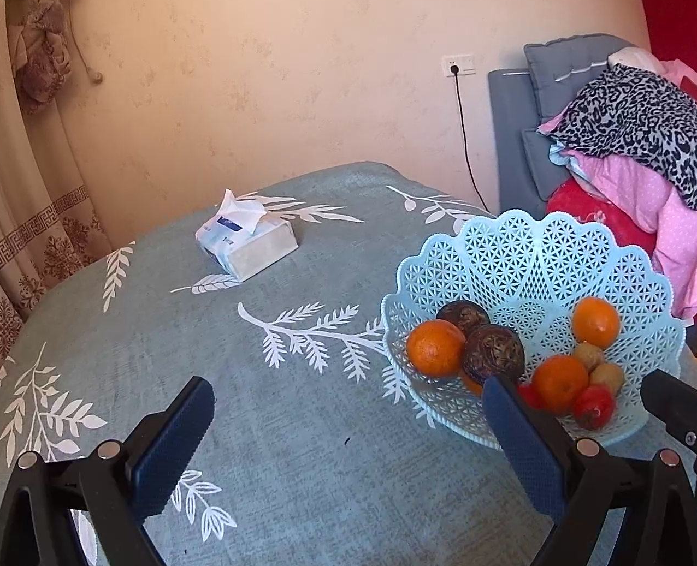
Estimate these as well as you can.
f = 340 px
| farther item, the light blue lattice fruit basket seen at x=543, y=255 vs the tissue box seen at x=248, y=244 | The tissue box. |
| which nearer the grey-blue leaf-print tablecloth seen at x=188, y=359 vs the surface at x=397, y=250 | The grey-blue leaf-print tablecloth seen at x=188, y=359. |
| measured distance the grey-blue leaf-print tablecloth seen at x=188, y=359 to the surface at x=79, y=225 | 99cm. |
